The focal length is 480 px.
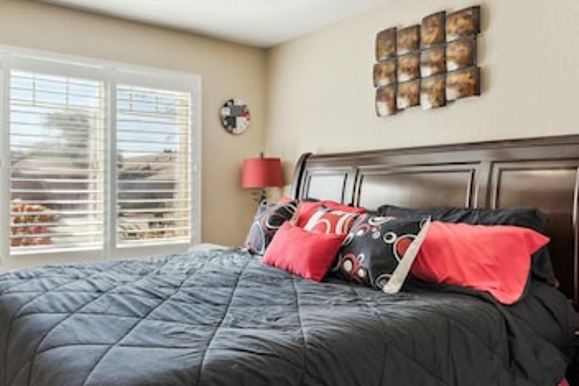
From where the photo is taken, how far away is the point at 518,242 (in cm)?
227

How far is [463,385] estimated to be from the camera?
5.54 feet

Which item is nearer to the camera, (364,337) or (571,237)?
(364,337)

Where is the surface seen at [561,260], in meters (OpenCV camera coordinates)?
(1.33, 0.33, 2.54)

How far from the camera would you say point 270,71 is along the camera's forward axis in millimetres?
4682

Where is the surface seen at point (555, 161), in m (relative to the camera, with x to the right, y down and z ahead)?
(1.35, -0.16, 2.62)

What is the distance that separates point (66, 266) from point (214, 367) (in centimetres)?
159

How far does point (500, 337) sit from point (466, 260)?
0.39 meters

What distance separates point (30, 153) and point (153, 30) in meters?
1.47

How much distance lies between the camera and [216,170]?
172 inches

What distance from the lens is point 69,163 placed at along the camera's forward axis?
3.49 meters

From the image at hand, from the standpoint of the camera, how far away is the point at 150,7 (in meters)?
3.51

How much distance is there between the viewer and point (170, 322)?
5.06ft

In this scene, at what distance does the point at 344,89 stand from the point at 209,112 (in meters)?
1.25

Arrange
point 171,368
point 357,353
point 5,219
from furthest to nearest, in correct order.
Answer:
point 5,219 → point 357,353 → point 171,368

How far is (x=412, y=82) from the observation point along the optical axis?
335cm

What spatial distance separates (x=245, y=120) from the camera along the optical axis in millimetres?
4554

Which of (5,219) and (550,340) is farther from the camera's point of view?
(5,219)

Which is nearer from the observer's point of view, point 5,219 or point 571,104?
point 571,104

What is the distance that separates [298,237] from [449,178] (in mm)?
1094

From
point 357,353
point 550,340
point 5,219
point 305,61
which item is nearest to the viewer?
point 357,353

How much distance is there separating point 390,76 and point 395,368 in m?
2.44

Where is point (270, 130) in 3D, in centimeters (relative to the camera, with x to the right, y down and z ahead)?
(-20, -61, 467)
